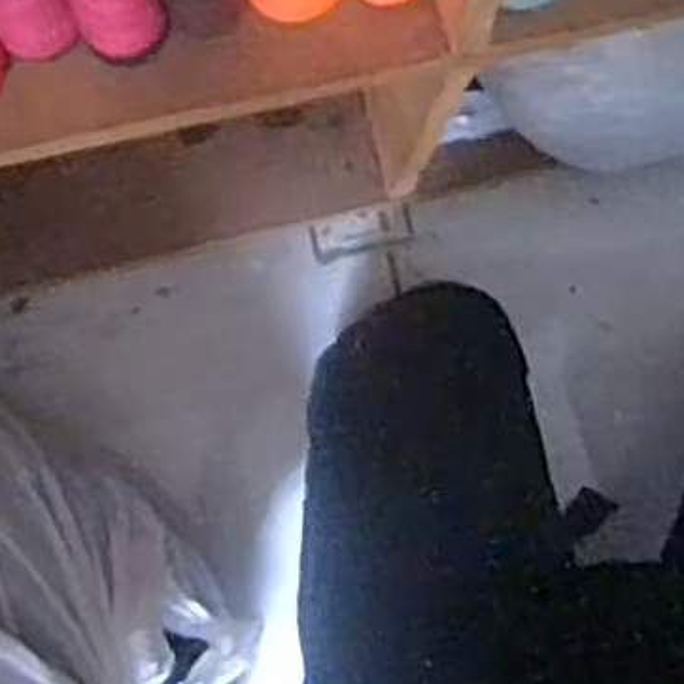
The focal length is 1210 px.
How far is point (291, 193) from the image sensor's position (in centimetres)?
99.0

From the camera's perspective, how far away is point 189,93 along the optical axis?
25.98 inches

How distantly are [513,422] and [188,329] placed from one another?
0.965 feet

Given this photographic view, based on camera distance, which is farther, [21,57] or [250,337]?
[250,337]

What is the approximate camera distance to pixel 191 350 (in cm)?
99.7

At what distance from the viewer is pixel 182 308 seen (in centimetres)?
99.2

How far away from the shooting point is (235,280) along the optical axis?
0.986 metres

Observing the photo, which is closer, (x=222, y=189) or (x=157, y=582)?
(x=157, y=582)

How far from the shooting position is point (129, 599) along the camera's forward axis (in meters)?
0.812

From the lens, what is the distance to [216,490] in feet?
3.313

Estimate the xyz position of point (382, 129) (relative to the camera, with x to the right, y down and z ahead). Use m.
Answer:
(0.032, -0.165, 0.935)

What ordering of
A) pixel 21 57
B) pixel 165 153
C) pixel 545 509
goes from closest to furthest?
pixel 21 57
pixel 545 509
pixel 165 153

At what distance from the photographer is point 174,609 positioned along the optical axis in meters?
0.828

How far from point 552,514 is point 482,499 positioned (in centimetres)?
4.8

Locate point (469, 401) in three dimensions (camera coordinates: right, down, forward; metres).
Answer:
(0.087, 0.040, 0.830)

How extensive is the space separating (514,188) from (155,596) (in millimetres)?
438

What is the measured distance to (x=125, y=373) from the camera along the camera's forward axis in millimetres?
1000

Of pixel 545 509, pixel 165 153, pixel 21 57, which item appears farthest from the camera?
pixel 165 153

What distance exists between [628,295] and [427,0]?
45.2 cm

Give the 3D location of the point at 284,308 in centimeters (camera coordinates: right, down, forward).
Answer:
(-4.7, -2.7, 98.2)

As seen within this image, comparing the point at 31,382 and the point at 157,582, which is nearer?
the point at 157,582

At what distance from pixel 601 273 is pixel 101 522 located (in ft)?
1.505

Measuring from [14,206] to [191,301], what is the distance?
16.0 centimetres
